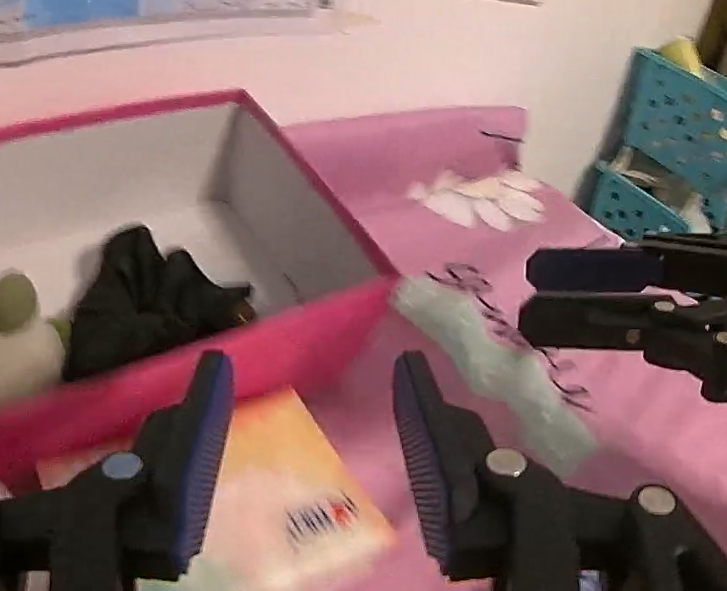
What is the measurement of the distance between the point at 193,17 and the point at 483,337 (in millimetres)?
295

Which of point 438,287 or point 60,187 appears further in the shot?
point 438,287

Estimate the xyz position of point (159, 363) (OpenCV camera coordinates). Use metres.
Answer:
(-0.073, 0.026, 0.179)

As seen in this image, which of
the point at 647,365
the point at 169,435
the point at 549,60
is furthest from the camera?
the point at 549,60

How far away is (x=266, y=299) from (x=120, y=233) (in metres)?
0.10

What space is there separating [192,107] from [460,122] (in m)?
0.30

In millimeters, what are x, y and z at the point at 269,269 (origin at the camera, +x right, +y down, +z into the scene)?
(-63, -17, 348)

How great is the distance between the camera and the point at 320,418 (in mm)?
289

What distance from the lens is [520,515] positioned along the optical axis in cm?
6.9

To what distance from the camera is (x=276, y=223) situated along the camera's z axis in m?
0.33

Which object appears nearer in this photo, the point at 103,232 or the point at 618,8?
the point at 103,232

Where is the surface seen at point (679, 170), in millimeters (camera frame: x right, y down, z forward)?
(532, -189, 736)

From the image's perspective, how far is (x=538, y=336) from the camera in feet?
0.55

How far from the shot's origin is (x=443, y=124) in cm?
49.7

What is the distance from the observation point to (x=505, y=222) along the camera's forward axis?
479 millimetres

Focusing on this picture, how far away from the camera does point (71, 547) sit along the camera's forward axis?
56mm

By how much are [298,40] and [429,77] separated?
0.16 meters

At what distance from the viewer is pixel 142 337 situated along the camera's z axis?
0.819 ft

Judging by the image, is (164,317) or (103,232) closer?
(164,317)

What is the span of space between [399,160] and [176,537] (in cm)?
45.4

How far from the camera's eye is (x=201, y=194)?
1.187 ft

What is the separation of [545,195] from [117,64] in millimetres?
434

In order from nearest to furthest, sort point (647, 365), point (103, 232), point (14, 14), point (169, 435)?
point (169, 435)
point (14, 14)
point (103, 232)
point (647, 365)
